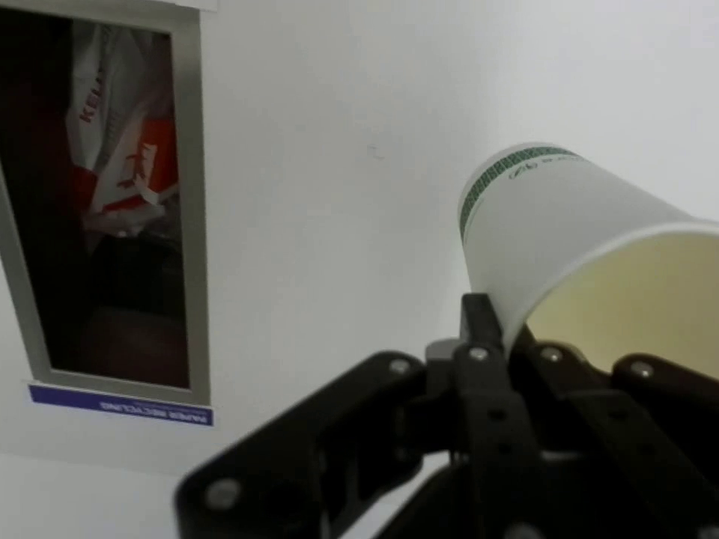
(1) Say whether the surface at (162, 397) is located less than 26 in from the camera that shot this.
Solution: yes
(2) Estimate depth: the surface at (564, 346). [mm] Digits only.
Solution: 129
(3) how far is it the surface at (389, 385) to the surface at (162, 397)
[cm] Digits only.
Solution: 45.1
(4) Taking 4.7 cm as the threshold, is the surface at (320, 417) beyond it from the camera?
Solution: yes
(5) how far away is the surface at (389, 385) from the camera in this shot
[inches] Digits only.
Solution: 4.5
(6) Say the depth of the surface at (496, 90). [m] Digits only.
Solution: 0.333
